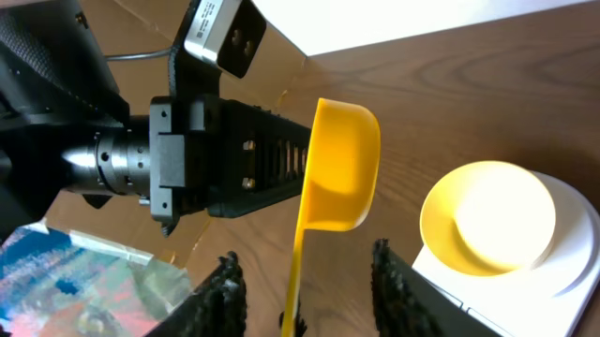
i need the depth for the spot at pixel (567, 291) 263 mm
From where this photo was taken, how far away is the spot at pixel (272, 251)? 659 mm
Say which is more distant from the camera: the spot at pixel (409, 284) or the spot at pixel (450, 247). the spot at pixel (450, 247)
